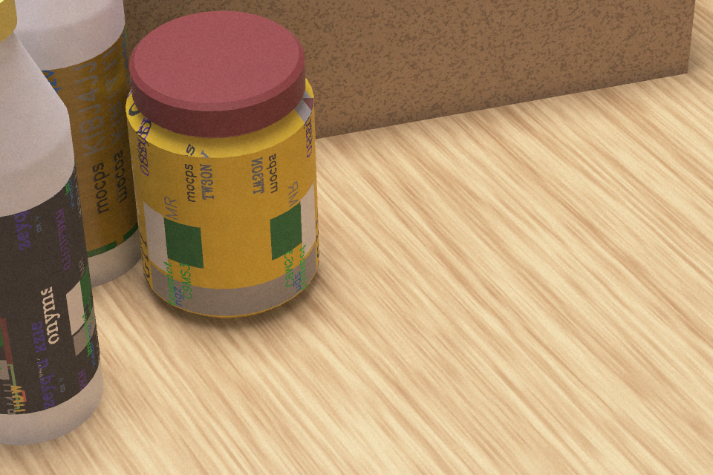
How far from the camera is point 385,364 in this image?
2.387 ft

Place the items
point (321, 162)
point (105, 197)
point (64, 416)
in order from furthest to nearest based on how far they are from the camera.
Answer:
point (321, 162) > point (105, 197) > point (64, 416)

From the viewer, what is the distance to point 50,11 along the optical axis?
68.7 centimetres

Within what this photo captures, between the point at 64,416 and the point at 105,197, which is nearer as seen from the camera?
the point at 64,416

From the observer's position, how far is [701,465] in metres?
0.685

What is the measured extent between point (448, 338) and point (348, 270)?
0.054 meters

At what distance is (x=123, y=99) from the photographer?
0.729 meters

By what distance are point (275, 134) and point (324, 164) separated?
0.124 meters

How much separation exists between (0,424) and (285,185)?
0.429ft

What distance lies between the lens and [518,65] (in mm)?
841

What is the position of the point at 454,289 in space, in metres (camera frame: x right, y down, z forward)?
(0.037, 0.020, 0.759)

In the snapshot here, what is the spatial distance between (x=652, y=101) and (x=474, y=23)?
3.52 inches

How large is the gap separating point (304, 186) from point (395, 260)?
6.6cm

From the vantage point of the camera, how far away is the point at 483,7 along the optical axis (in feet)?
2.684

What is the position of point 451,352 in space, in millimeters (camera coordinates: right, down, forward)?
(35, 42, 732)

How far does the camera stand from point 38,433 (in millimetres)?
696

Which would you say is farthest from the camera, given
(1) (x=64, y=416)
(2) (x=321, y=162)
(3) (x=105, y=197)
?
(2) (x=321, y=162)

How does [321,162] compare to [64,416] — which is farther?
[321,162]

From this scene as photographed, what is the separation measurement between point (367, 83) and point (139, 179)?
14.0 cm

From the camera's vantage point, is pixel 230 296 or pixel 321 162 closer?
pixel 230 296

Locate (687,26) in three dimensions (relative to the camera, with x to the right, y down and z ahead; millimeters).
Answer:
(142, -91, 853)

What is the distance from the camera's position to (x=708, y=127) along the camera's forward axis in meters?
0.838

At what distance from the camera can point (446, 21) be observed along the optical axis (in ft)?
2.682
